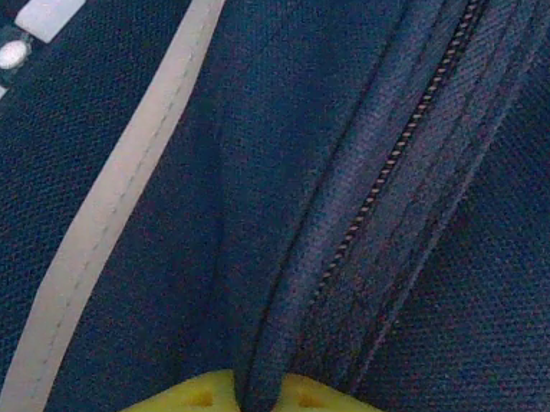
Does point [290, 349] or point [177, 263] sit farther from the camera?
Point [177, 263].

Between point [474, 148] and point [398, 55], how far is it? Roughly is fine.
2 centimeters.

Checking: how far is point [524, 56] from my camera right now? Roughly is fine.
9 centimeters.

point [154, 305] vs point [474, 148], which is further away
Point [154, 305].

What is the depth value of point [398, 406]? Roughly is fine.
8 centimeters.

